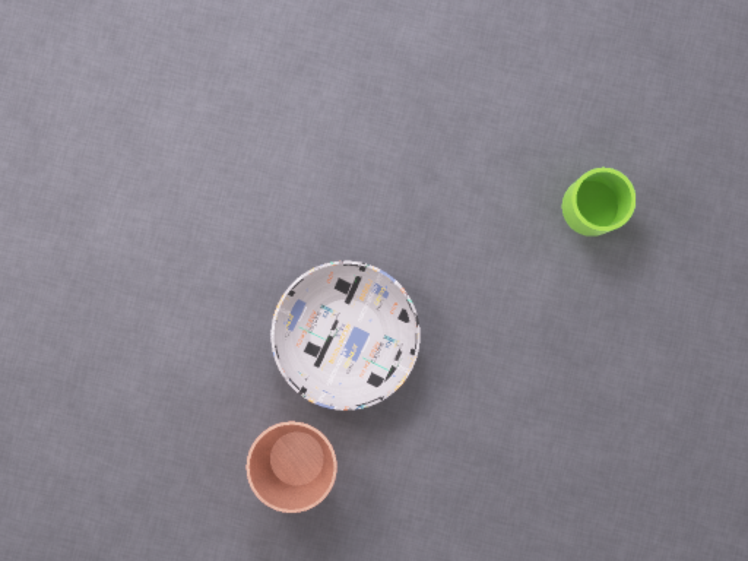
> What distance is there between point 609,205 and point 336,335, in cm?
32.8
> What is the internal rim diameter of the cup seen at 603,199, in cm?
5.7
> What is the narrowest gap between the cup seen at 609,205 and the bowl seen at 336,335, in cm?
19.1
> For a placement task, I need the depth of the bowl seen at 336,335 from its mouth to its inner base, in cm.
4.4
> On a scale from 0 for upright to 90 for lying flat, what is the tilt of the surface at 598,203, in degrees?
90
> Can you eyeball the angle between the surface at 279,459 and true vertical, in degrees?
89
